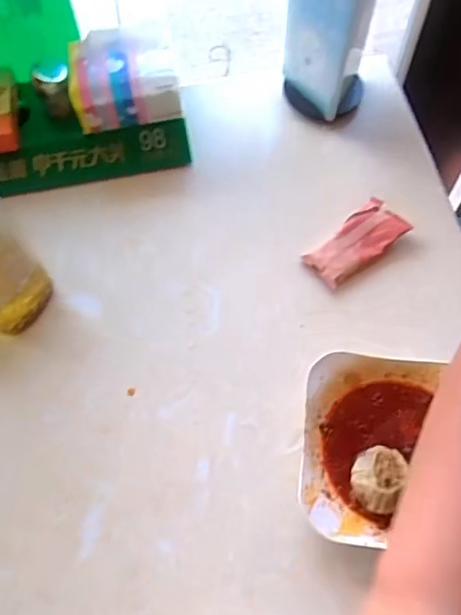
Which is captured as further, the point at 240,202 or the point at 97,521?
the point at 240,202

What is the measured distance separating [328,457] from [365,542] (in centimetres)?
7.6

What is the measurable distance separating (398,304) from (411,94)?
34.5 cm

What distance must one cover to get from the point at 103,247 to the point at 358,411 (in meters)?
0.316

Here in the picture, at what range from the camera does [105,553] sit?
0.465m

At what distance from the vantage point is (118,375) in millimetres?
532

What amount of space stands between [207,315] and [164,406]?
0.105 metres

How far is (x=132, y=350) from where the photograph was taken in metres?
0.544

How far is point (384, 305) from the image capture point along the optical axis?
56.5cm

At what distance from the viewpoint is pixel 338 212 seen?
0.605 m

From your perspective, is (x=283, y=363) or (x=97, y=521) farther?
(x=283, y=363)

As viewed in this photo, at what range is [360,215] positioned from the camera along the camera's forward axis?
0.594 metres

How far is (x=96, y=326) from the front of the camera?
21.66 inches

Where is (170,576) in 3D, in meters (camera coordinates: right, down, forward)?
(-0.052, 0.231, 0.456)

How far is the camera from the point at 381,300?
0.567m

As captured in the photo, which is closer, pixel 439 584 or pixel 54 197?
pixel 439 584

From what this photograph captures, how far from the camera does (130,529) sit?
1.550 feet

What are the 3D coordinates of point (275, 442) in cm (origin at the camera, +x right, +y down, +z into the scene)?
(4.2, 12.7, 50.4)

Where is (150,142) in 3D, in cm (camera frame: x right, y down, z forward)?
(-9.4, -19.4, 63.5)

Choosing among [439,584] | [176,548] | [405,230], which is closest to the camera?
[439,584]

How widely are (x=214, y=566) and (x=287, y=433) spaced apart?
13.3cm

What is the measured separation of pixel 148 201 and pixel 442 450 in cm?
43.5

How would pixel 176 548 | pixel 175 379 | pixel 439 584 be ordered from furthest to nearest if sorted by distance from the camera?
1. pixel 175 379
2. pixel 176 548
3. pixel 439 584
